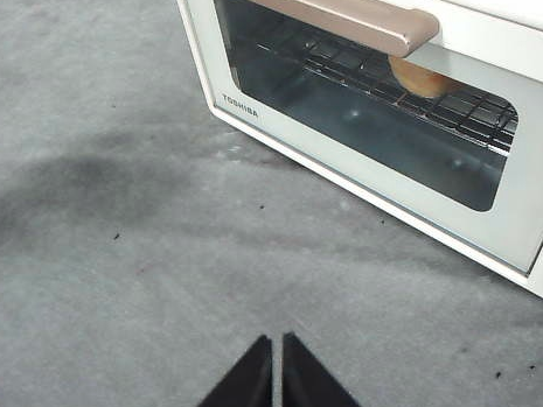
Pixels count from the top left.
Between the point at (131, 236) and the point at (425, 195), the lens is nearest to the point at (425, 195).
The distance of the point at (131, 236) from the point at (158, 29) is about thirty-one centimetres.
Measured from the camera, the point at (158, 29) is sixty-four centimetres away.
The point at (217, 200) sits forty-five centimetres from the camera.
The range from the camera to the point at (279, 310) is thirty-eight centimetres.
